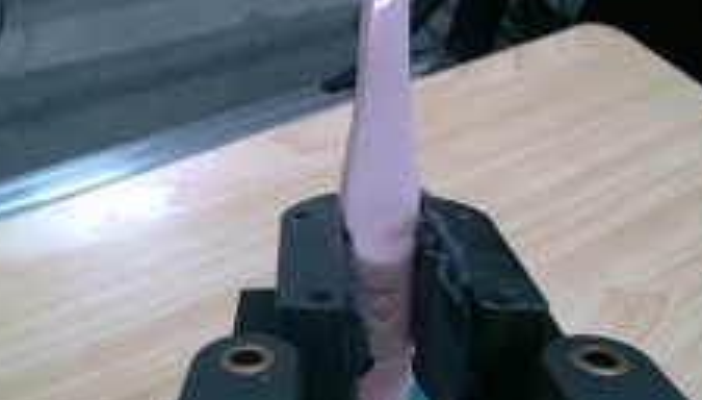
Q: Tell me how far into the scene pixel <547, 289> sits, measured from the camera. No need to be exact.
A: Around 0.32 m.
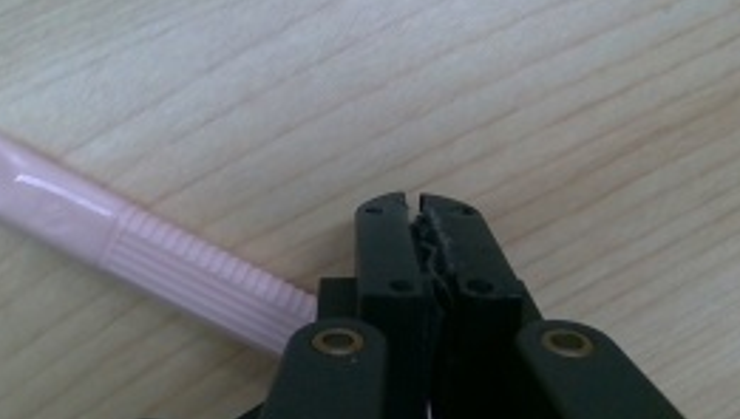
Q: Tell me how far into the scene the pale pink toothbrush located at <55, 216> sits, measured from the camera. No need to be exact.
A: Around 0.10 m.
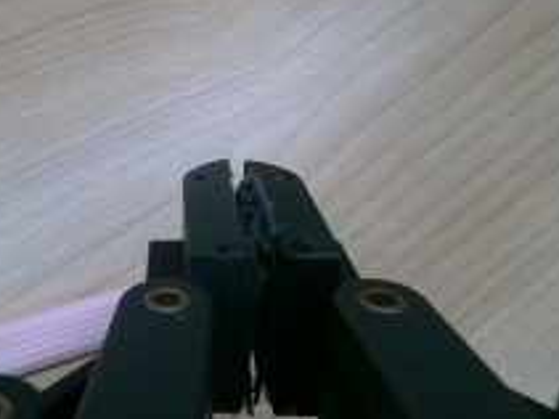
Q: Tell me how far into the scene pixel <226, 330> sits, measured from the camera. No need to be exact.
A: Around 0.08 m.
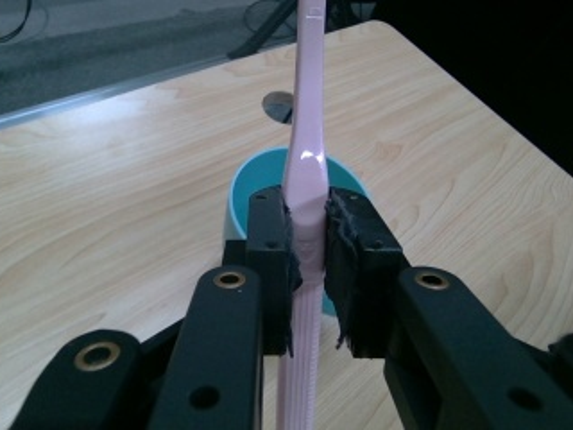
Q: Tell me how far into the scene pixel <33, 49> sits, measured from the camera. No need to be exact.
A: Around 1.21 m.
